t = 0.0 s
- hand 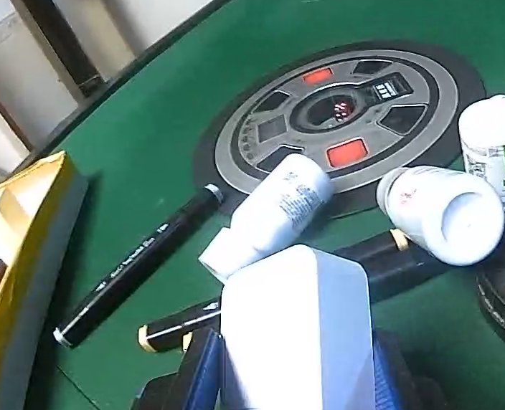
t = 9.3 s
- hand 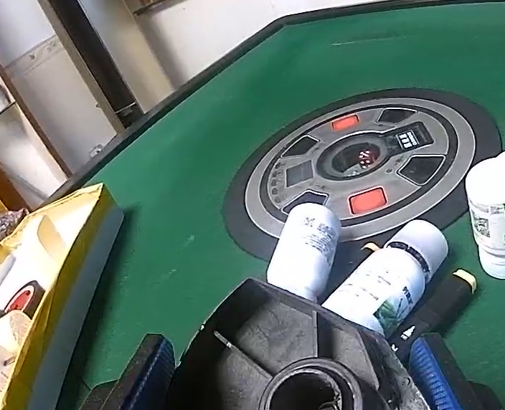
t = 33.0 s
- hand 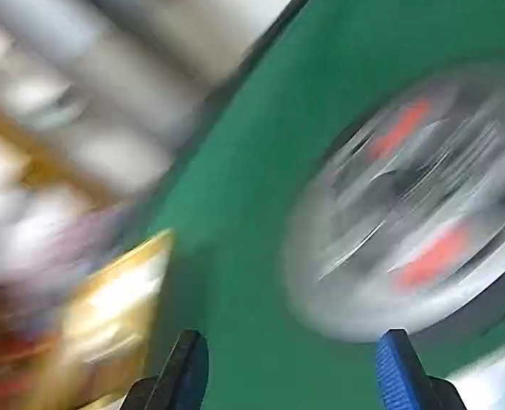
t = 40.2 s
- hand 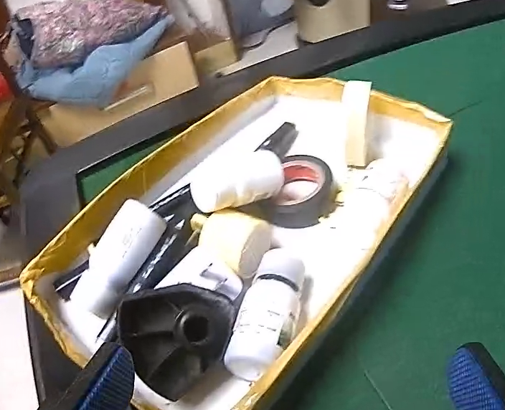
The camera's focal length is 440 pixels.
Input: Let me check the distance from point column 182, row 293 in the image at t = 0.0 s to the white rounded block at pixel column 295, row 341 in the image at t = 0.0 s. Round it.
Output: 0.16 m
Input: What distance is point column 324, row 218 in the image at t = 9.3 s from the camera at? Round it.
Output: 0.25 m
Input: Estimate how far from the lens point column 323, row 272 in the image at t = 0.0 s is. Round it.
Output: 0.11 m
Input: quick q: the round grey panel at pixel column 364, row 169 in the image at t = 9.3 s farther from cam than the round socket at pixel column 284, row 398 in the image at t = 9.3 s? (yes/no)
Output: yes
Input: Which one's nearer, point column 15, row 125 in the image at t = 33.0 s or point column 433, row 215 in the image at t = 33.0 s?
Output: point column 433, row 215 in the image at t = 33.0 s
